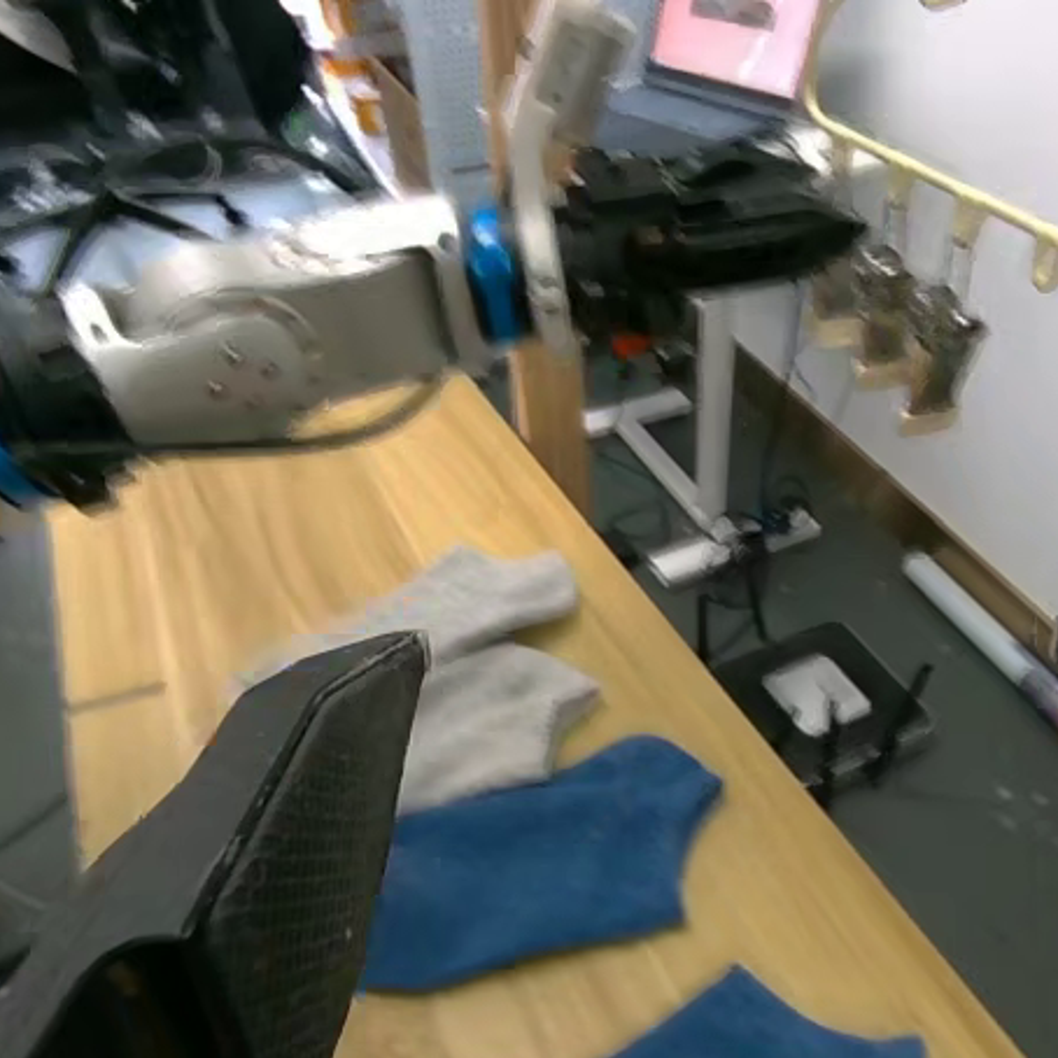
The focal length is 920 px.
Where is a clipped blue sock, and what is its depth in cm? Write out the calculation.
Pixel: (511, 875)
Opposite edges: (516, 789), (558, 949)
Size in the image = √((558 − 516)² + (949 − 789)²) = 165 px
Real size ≈ 7.2 cm
Depth = focal length × real size ÷ size in the image = 920 × 7.2 ÷ 165 = 40.1 cm
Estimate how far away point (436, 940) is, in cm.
36.2
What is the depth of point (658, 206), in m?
0.295
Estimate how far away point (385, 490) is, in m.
0.609
